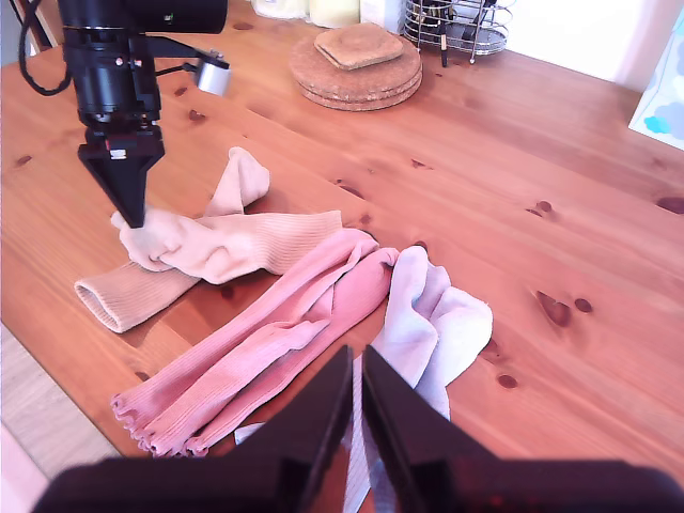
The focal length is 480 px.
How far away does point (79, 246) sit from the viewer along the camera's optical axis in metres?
0.471

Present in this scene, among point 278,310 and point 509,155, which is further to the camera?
point 509,155

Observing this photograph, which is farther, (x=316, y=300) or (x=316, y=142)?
(x=316, y=142)

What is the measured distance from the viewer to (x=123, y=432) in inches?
13.67

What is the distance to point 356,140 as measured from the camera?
1.942 ft

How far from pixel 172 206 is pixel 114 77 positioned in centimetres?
18.9

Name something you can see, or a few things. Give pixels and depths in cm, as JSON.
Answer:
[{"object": "lavender sock", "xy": [433, 322], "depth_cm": 37.4}]

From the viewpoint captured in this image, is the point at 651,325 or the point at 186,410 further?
the point at 651,325

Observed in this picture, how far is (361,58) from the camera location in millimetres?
635

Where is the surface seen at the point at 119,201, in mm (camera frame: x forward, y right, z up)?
(383, -181, 45)

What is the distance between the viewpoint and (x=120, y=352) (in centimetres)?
39.2

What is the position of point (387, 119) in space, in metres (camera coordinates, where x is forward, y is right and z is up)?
(0.624, 0.049, 0.180)

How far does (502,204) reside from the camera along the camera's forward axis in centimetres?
51.1

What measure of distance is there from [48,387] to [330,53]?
0.506 metres

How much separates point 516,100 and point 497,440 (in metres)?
0.475

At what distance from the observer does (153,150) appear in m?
0.355

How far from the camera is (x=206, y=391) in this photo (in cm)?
34.0

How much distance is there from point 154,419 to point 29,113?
509 millimetres
